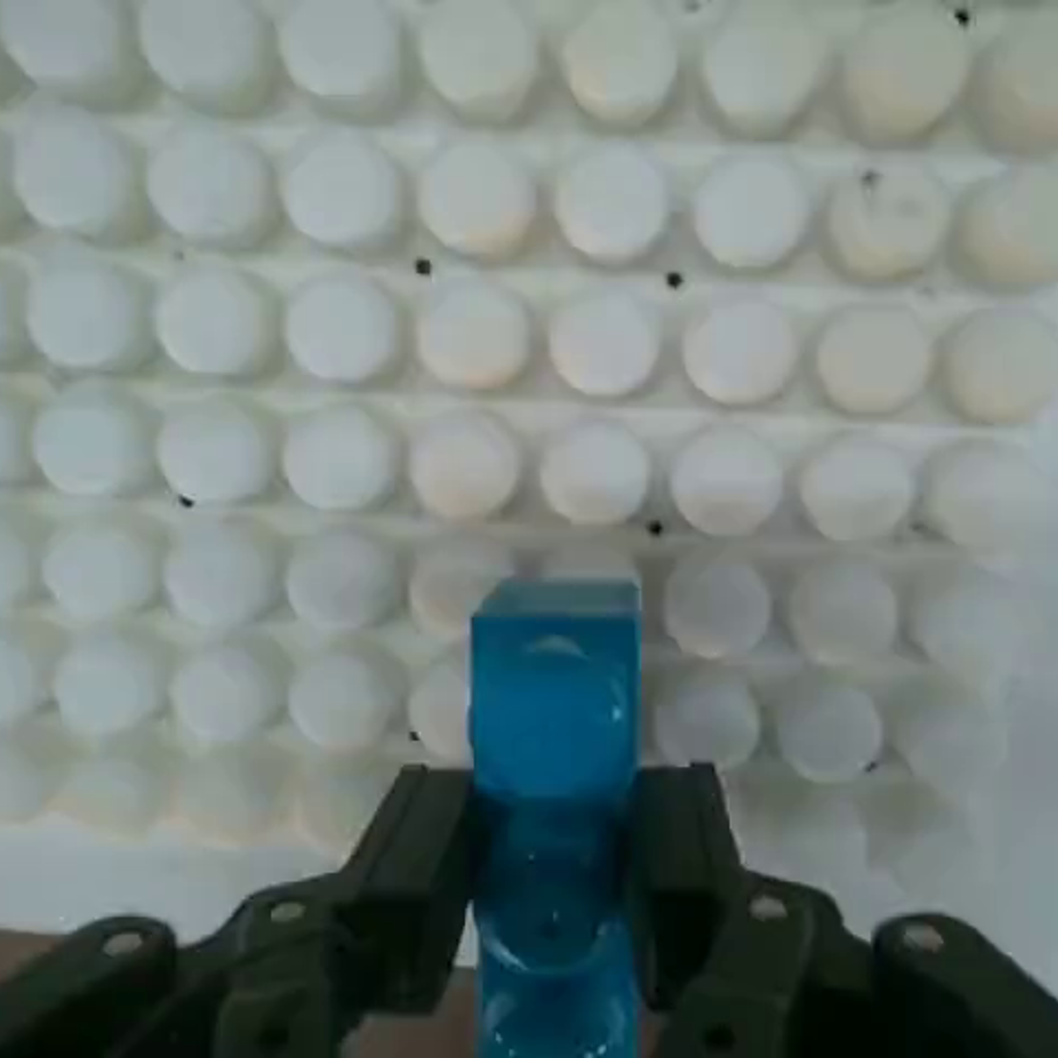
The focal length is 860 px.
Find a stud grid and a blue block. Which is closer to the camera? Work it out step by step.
Stud grid: pixel (560, 329), depth ≈ 19.9 cm
Blue block: pixel (552, 706), depth ≈ 13.1 cm
Comparison: 13.1 < 19.9
Answer: blue block
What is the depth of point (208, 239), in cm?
19.9
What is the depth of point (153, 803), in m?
0.227
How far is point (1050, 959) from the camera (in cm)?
25.3
